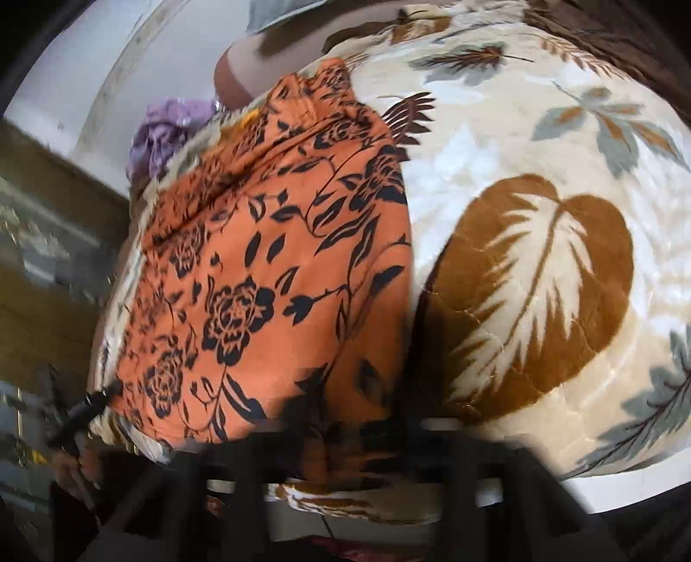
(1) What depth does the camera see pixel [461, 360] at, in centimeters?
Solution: roughly 10.7 cm
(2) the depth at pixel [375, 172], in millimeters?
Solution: roughly 157 mm
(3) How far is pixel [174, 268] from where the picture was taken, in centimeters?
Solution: roughly 25.6 cm
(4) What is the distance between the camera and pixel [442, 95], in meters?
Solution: roughly 0.181 m
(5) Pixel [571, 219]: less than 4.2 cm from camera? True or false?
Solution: false
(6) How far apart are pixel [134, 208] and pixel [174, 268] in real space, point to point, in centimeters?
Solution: roughly 72.9 cm
